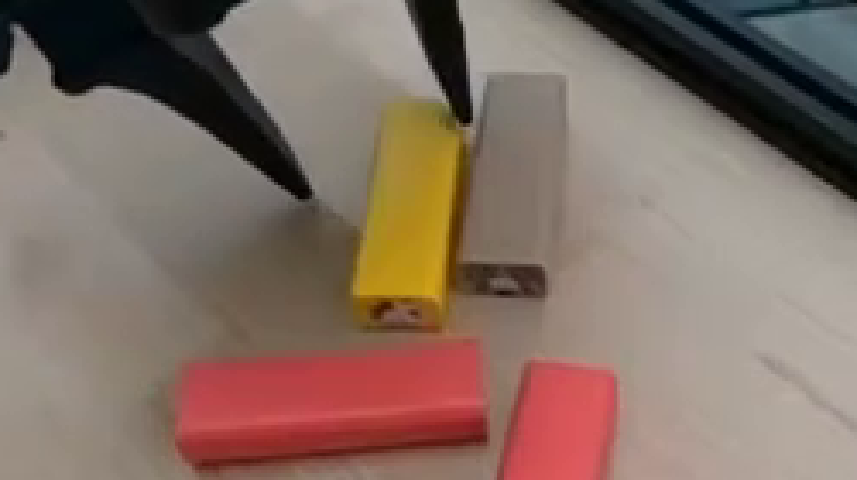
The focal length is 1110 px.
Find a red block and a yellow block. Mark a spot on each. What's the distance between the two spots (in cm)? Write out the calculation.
Red block: at (354, 399), depth ≈ 27.2 cm
Yellow block: at (406, 245), depth ≈ 30.0 cm
Difference in the image plane ≈ 4.2 cm
Depth difference = 30.0 − 27.2 = 2.8 cm
Total distance = √(difference in the image plane² + depth difference²) = √(4.2² + 2.8²) = 5.0 cm
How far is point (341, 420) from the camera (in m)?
0.270
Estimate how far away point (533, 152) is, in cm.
32.1
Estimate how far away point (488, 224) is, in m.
0.306
